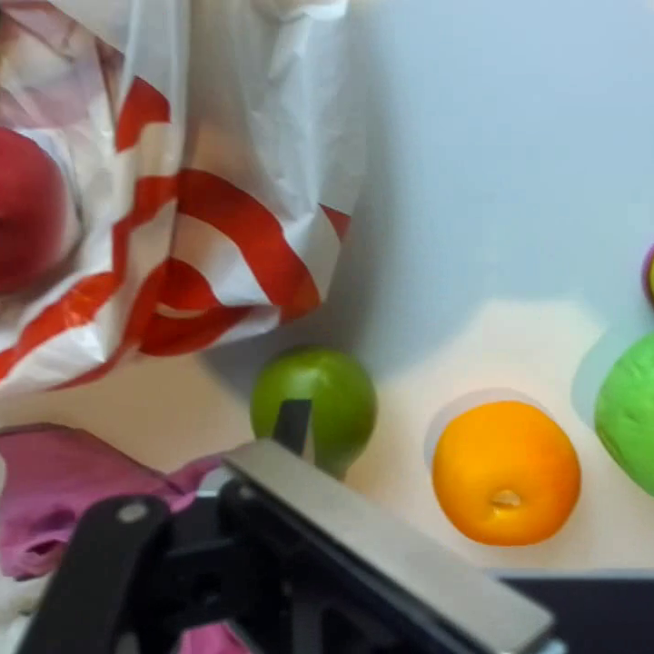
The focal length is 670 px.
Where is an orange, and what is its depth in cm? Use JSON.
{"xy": [508, 472], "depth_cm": 32.7}
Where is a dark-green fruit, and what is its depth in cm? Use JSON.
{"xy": [330, 401], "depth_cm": 32.3}
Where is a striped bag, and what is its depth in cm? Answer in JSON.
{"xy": [222, 236], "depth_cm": 30.9}
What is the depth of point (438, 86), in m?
0.322
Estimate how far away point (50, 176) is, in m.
0.317
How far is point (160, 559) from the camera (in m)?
0.097
